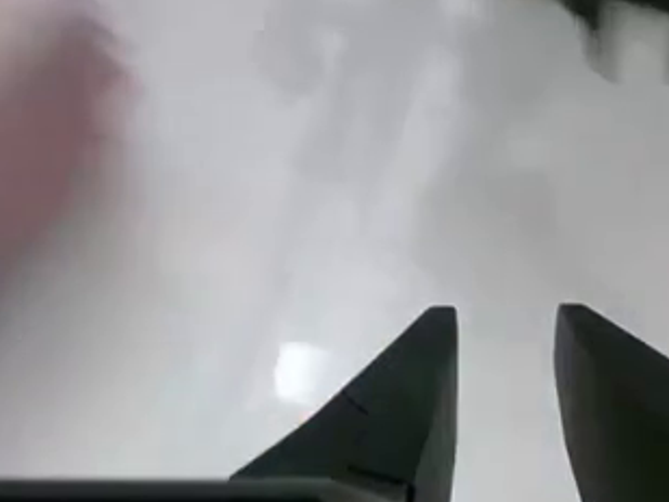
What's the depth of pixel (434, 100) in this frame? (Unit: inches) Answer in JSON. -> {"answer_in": 18.0}
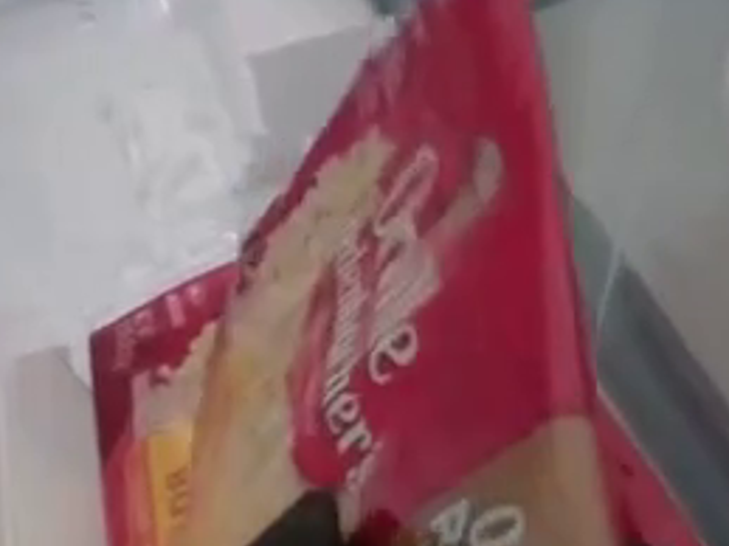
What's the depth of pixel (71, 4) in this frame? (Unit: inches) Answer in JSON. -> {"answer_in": 7.9}
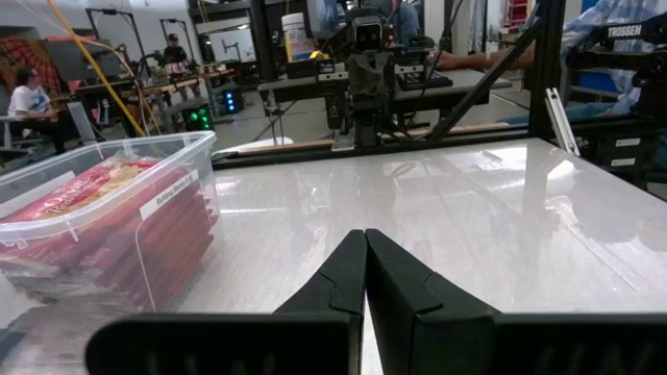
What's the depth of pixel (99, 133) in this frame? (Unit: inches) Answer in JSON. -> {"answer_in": 151.3}
